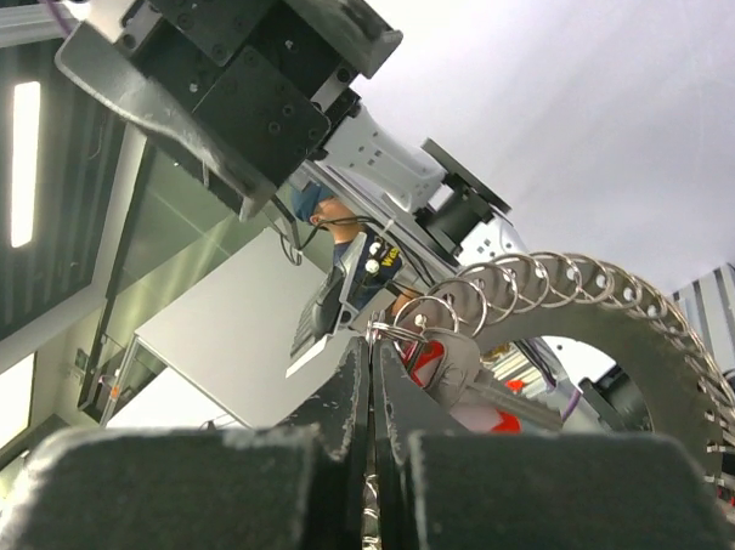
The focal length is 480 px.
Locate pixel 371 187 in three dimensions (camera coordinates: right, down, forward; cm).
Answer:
(0.6, -14.3, 78.2)

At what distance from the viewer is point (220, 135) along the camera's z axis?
21.3cm

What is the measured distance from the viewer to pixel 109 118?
280.8 centimetres

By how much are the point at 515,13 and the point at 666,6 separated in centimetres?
15.8

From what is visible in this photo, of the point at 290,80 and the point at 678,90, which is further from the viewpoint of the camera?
the point at 678,90

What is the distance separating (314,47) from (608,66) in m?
0.48

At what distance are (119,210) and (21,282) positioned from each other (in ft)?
2.66

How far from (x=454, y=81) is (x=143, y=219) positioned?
336.0cm

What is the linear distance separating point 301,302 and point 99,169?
1612 millimetres

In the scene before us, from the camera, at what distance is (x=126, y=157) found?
10.114 feet

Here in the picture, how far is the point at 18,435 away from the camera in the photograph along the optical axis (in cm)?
445.8

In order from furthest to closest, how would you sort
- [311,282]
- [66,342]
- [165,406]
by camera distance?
1. [66,342]
2. [165,406]
3. [311,282]

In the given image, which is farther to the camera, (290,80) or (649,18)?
(649,18)

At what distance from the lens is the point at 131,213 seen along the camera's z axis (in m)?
3.47

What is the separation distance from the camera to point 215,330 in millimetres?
2339

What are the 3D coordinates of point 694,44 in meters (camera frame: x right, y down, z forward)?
(0.354, -0.250, 0.509)

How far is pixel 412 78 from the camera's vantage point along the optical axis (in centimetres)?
67.6

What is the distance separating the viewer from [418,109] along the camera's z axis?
697 millimetres

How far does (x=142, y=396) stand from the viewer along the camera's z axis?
3212 mm

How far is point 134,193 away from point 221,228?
0.69 m

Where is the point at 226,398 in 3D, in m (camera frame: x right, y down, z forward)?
(-0.646, 0.569, 2.178)

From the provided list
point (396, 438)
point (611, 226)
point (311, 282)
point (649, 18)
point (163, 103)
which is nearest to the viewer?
point (396, 438)

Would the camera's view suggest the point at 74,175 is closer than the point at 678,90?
No
